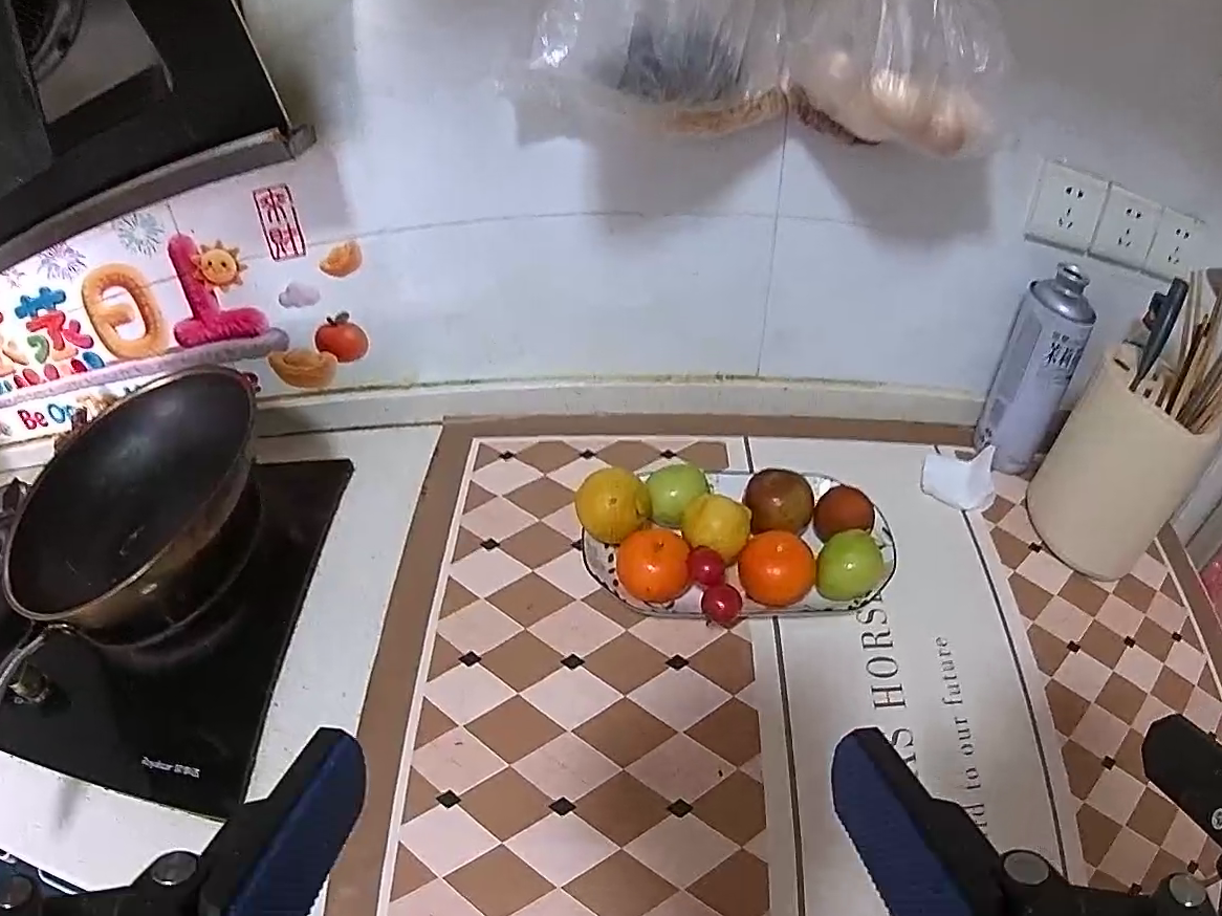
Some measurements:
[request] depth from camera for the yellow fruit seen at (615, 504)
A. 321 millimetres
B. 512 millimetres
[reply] B. 512 millimetres
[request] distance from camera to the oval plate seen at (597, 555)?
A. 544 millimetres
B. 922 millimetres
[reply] A. 544 millimetres
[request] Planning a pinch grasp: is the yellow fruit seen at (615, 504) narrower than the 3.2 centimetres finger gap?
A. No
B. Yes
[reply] A. No
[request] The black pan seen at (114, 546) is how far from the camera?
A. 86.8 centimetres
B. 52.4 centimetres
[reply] B. 52.4 centimetres
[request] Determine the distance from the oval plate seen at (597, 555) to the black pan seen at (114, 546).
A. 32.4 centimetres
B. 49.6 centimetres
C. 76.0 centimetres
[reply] B. 49.6 centimetres
